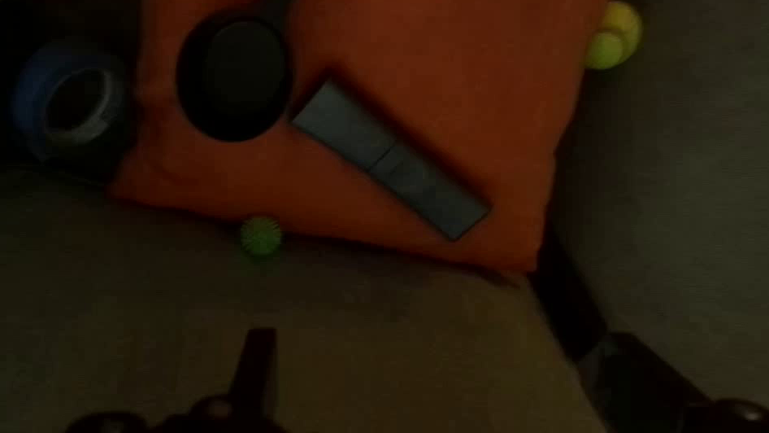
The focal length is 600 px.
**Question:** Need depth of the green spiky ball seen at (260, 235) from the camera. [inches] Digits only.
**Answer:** 21.4

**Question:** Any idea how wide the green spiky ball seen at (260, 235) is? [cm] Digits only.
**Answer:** 4.0

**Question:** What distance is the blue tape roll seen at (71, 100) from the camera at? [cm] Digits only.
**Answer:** 54.9

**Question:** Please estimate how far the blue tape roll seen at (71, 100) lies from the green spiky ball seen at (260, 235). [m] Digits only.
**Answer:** 0.214

